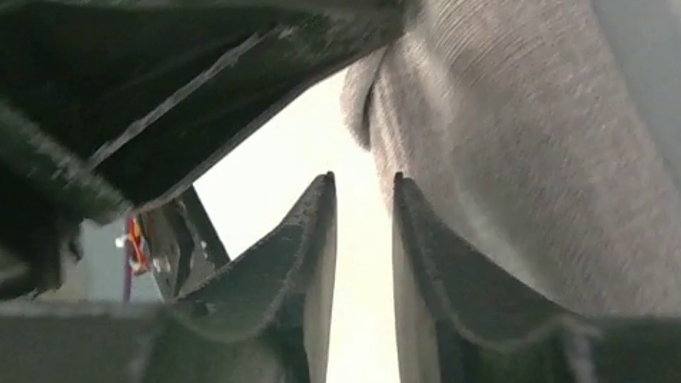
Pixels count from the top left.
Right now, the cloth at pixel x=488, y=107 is 1.5 inches from the gripper tips.
